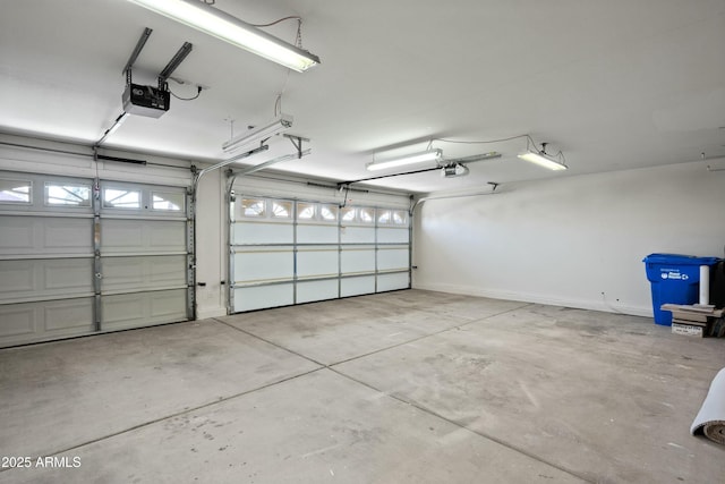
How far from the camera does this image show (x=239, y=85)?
107 inches

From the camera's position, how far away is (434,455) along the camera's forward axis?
2.05 m

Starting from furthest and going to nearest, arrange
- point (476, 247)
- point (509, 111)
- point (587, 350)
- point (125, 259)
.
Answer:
point (476, 247) → point (125, 259) → point (587, 350) → point (509, 111)

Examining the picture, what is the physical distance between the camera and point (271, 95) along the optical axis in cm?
292

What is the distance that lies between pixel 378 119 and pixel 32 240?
15.0 feet

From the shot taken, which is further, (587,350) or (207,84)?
(587,350)

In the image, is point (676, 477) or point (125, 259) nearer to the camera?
point (676, 477)

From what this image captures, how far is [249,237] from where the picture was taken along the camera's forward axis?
20.1ft

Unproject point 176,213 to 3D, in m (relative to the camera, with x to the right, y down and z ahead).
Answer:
(-2.99, -0.45, 5.36)

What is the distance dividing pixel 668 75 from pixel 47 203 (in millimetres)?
6694

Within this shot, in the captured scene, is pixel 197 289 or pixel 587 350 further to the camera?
pixel 197 289

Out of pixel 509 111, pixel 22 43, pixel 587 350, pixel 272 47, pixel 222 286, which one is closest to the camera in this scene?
pixel 272 47

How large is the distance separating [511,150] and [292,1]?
376 centimetres

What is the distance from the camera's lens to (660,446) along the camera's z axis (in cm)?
215

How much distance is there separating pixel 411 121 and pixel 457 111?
500mm

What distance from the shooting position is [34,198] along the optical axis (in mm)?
4238

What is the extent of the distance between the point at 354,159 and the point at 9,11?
389cm

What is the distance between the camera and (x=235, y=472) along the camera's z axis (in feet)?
6.21

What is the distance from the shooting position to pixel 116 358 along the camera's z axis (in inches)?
146

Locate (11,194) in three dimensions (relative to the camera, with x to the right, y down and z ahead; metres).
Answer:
(-4.32, -0.59, 4.11)

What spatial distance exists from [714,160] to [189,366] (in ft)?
25.7

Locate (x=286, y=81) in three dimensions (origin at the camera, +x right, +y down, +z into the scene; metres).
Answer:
(-0.61, -1.27, 2.65)

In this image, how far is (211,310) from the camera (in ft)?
18.5
